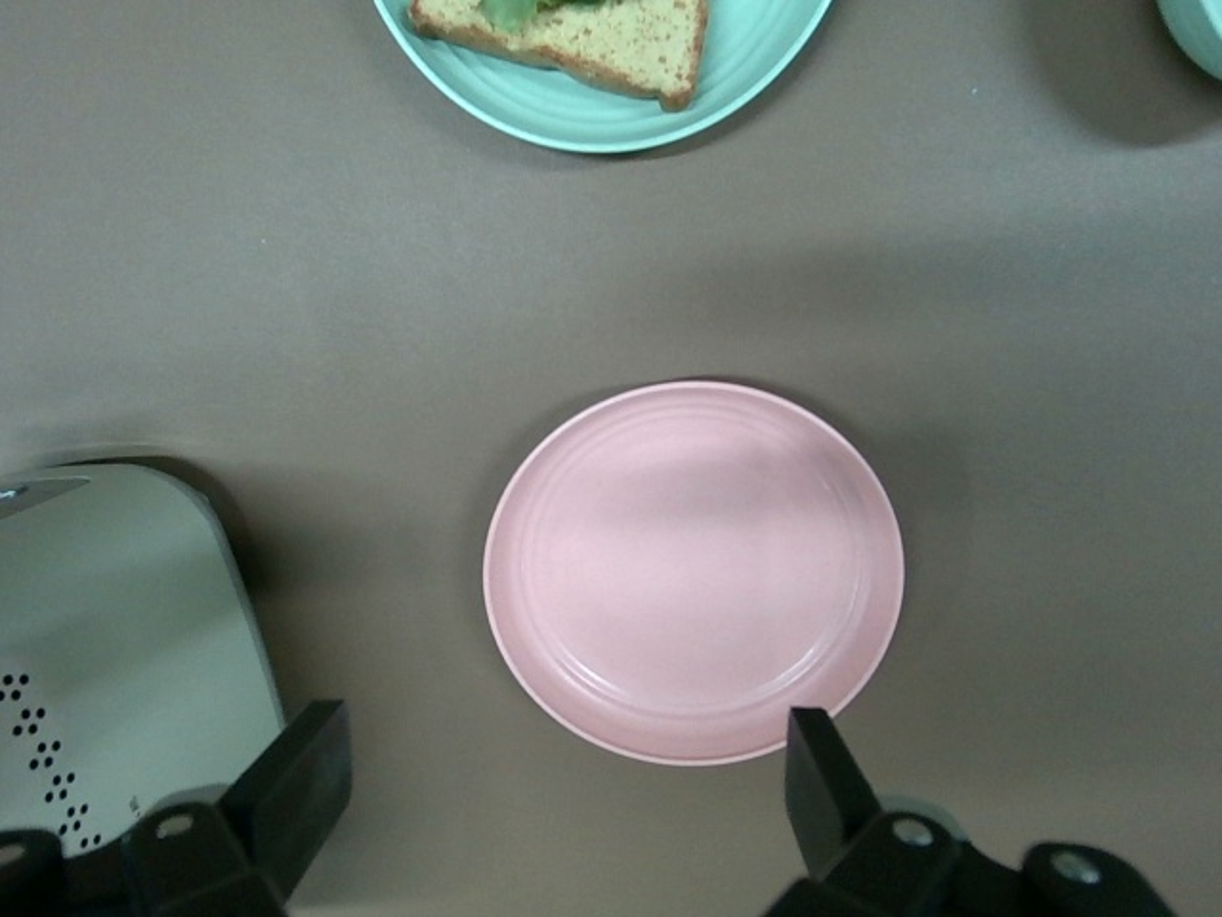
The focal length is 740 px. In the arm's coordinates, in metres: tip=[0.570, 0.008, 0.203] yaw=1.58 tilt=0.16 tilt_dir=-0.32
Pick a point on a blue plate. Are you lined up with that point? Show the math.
Blue plate: at (541, 106)
Going straight down, the gripper lands at: (616, 495)
Offset right in the picture: about -0.027 m
Offset up in the picture: about 0.174 m
Picture right, in the arm's axes = (cos(yaw), sin(yaw)) = (cos(1.58), sin(1.58)) = (-0.009, 1.000)
Picture up, in the arm's axes = (-sin(yaw), cos(yaw)) = (-1.000, -0.009)
Move = offset right * picture right + offset up * picture up = -0.027 * (-0.009, 1.000) + 0.174 * (-1.000, -0.009) = (-0.174, -0.029) m
Target = tip + move = (0.570, 0.008) + (-0.174, -0.029) = (0.396, -0.021) m
Length of the move = sqrt((-0.174)^2 + (-0.029)^2) = 0.176 m
Lined up (within 0.02 m)? 0.176 >= 0.02, so no
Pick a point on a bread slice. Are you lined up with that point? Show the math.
Bread slice: at (621, 46)
Going straight down, the gripper lands at: (616, 495)
Offset right in the picture: about 0.008 m
Offset up in the picture: about 0.191 m
Picture right, in the arm's axes = (cos(yaw), sin(yaw)) = (cos(1.58), sin(1.58)) = (-0.009, 1.000)
Picture up, in the arm's axes = (-sin(yaw), cos(yaw)) = (-1.000, -0.009)
Move = offset right * picture right + offset up * picture up = 0.008 * (-0.009, 1.000) + 0.191 * (-1.000, -0.009) = (-0.191, 0.006) m
Target = tip + move = (0.570, 0.008) + (-0.191, 0.006) = (0.379, 0.014) m
Length of the move = sqrt((-0.191)^2 + 0.006^2) = 0.191 m
Lined up (within 0.02 m)? 0.191 >= 0.02, so no
